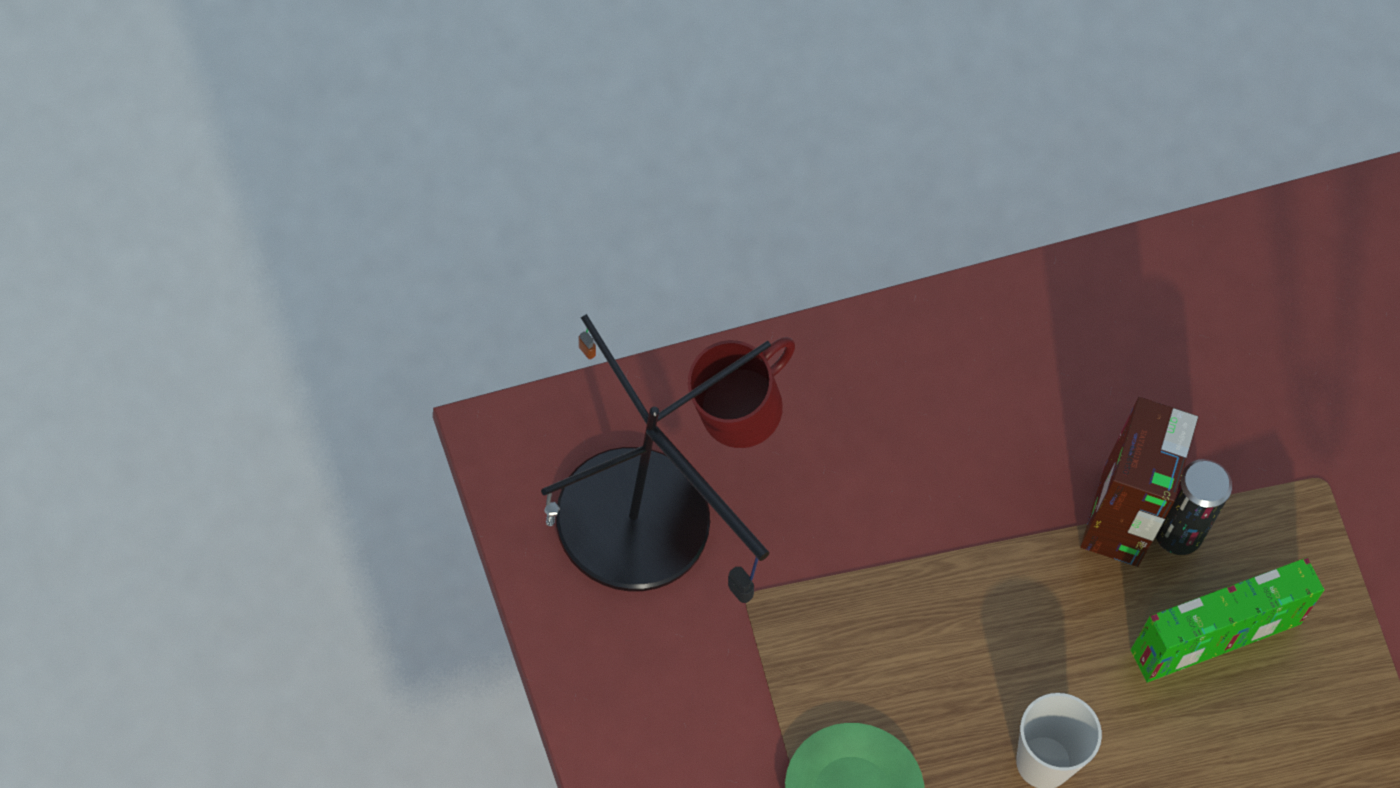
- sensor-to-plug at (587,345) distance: 3.35 m
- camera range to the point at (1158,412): 3.47 m
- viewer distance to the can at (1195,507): 3.48 m
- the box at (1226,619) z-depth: 3.46 m
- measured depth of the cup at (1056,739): 3.48 m
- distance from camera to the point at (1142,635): 3.49 m
